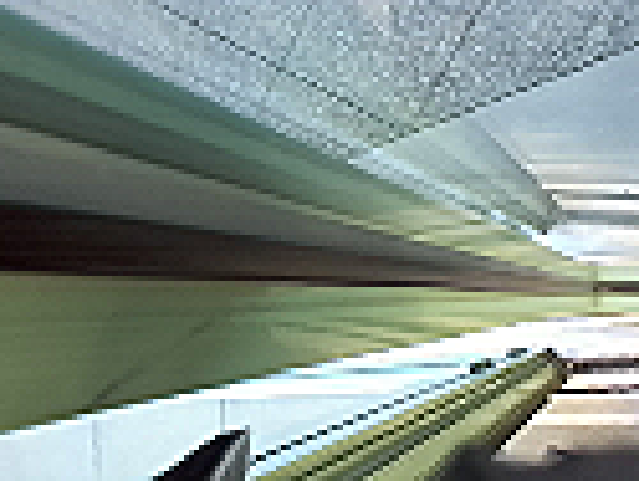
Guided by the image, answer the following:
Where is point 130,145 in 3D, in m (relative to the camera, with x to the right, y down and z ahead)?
(-0.076, -0.038, 0.188)

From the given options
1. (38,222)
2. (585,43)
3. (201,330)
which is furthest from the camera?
(585,43)

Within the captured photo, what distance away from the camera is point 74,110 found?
0.172 metres

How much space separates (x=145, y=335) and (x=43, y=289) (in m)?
0.042

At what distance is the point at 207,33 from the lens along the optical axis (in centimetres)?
116.5

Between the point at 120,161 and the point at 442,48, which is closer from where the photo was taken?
the point at 120,161

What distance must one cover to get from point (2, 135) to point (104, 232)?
41 millimetres

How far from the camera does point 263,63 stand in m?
1.181

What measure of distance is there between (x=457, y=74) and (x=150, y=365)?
0.965m

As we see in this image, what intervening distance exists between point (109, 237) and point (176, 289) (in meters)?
0.039

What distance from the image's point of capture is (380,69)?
1042 millimetres

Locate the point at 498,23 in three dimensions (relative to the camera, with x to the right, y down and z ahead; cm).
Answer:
(35.5, -43.3, 90.3)

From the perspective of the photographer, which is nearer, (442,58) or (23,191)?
(23,191)

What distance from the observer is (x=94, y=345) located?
0.161m

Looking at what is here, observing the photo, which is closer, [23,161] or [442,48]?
[23,161]

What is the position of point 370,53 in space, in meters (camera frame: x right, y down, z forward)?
(0.115, -0.421, 1.035)

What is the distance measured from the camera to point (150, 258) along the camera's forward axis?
16.1 cm

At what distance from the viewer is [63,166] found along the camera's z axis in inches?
5.92

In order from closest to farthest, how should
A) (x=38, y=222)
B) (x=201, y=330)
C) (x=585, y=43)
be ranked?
(x=38, y=222), (x=201, y=330), (x=585, y=43)

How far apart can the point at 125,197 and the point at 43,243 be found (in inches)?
1.28

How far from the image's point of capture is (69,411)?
0.153 meters

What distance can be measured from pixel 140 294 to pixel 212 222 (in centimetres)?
3.8

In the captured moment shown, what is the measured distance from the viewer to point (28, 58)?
16.1 cm
